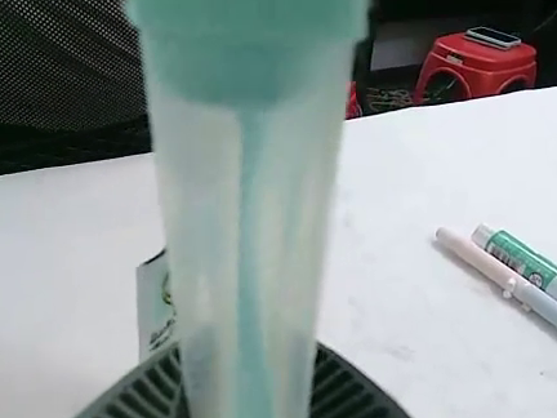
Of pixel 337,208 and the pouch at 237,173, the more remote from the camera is pixel 337,208.
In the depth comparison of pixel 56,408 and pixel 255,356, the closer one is pixel 255,356.
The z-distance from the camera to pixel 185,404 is 11 centimeters.
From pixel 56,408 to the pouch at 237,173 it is 25 centimeters.
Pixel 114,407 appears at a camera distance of 10 centimeters.
